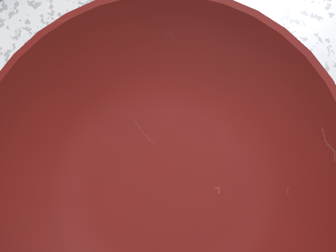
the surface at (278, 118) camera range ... 7.2 inches
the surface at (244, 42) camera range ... 7.1 inches
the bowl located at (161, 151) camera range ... 7.7 inches
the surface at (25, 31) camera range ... 8.7 inches
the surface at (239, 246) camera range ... 7.3 inches
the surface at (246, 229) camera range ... 7.3 inches
